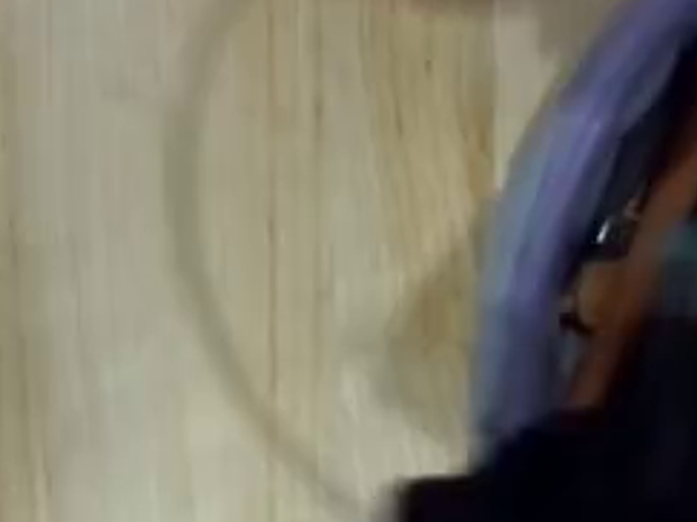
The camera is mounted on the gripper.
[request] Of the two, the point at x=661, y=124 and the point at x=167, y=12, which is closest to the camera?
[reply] the point at x=661, y=124
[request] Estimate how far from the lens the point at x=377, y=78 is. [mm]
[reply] 279 mm
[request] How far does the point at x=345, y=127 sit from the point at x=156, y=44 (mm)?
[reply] 56 mm
